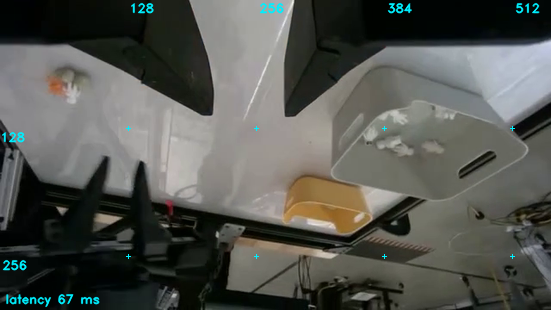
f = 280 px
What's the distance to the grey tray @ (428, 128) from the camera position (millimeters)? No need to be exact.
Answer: ~394 mm
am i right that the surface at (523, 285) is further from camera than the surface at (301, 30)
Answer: yes
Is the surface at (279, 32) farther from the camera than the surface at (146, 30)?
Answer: yes
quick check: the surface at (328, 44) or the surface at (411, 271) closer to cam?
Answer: the surface at (328, 44)
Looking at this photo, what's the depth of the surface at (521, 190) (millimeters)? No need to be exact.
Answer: ~2058 mm
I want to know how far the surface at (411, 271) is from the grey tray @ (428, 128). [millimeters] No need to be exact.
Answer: ~3910 mm
